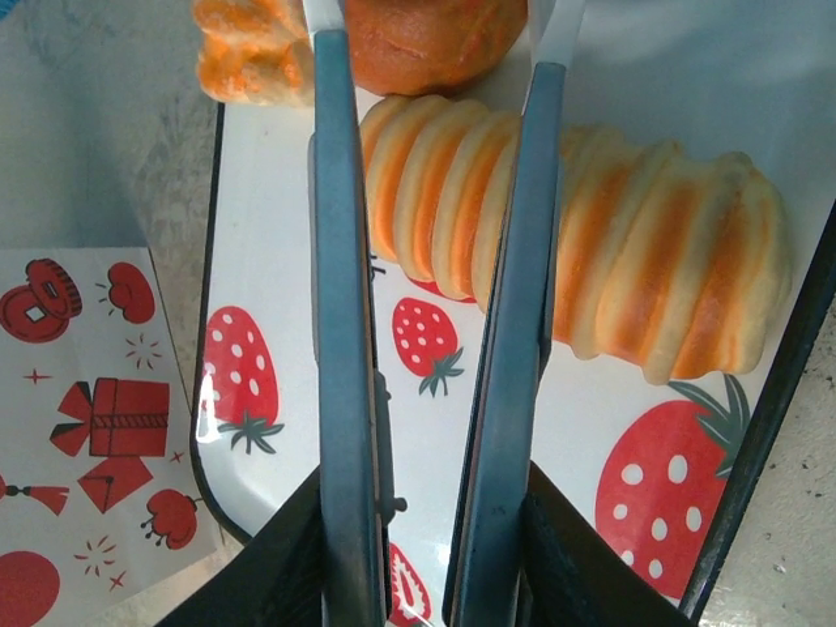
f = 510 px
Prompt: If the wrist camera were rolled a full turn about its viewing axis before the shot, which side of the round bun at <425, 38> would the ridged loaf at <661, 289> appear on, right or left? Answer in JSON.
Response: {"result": "right"}

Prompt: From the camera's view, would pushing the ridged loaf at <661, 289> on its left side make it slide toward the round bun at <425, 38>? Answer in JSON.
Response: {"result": "no"}

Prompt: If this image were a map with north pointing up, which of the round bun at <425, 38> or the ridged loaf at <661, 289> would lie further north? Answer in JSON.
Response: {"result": "the round bun"}

